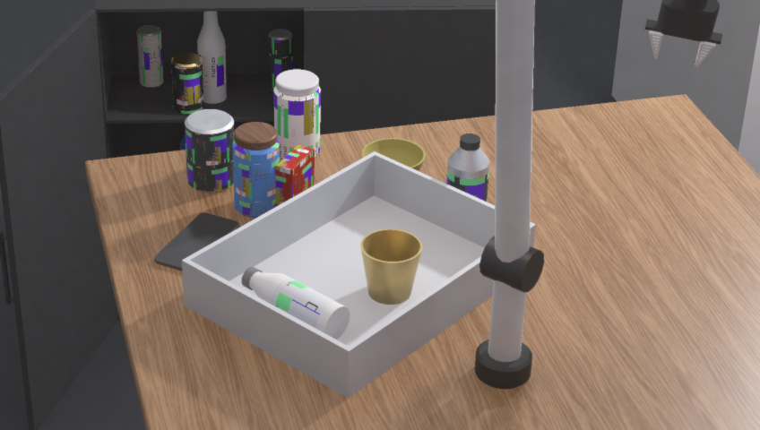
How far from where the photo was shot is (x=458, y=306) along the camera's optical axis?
2.192m

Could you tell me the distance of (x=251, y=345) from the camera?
2145 millimetres

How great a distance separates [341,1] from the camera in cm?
339.5

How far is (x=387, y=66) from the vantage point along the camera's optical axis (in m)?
3.437

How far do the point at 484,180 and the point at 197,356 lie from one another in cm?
53.2

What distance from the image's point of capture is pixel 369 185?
244.9cm

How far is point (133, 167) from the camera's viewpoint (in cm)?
252.4

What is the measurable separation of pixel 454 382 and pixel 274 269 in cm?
34.8

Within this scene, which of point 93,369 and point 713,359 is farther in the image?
point 93,369

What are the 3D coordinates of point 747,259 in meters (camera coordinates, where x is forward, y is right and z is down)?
(2.353, 0.536, 0.065)

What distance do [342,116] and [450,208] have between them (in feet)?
3.802

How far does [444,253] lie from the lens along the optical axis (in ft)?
7.675

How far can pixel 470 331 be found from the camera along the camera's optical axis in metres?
2.186

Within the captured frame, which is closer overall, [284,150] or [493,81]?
[284,150]

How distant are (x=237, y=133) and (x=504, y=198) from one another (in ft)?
1.856

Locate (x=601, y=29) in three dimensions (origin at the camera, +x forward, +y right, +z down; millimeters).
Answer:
(5146, 707, -593)

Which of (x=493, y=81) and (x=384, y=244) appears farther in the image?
(x=493, y=81)
